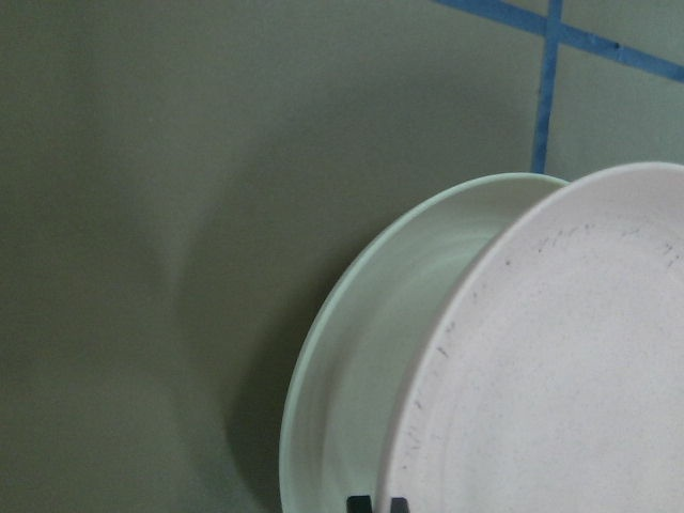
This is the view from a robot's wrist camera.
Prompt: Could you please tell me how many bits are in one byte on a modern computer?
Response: Eight bits

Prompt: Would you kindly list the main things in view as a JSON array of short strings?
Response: ["round dish", "round dish", "tape lines", "flat surface"]

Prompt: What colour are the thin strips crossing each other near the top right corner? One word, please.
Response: Blue

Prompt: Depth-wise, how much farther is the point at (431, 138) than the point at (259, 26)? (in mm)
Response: roughly 41 mm

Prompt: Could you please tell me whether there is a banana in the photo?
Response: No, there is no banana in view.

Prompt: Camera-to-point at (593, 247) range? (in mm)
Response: roughly 192 mm

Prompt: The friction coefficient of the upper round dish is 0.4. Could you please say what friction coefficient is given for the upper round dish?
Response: It is 0.4.

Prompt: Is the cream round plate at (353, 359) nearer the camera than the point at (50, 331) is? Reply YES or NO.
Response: NO

